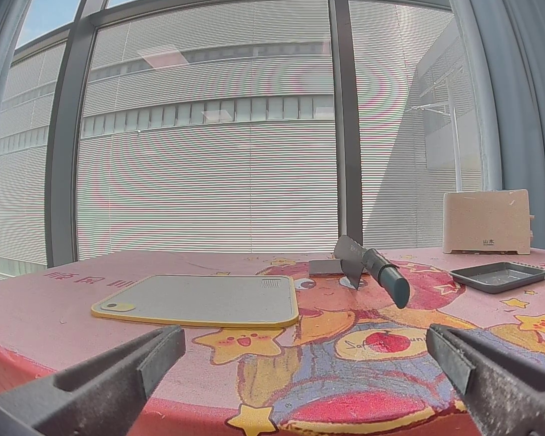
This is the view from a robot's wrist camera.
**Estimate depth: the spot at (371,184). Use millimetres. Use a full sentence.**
The distance between the lens and the spot at (371,184) is 1021 mm.

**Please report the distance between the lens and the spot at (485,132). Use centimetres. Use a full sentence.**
The spot at (485,132) appears at a camera distance of 76.5 cm.

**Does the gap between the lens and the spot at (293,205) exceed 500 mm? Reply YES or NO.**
YES

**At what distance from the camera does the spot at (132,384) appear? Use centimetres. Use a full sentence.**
The spot at (132,384) appears at a camera distance of 6.9 cm.

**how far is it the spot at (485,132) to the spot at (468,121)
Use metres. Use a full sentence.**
The 3D distance between the spot at (485,132) and the spot at (468,121) comes to 0.222 m.

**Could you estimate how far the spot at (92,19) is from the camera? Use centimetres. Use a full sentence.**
The distance between the lens and the spot at (92,19) is 105.5 cm.

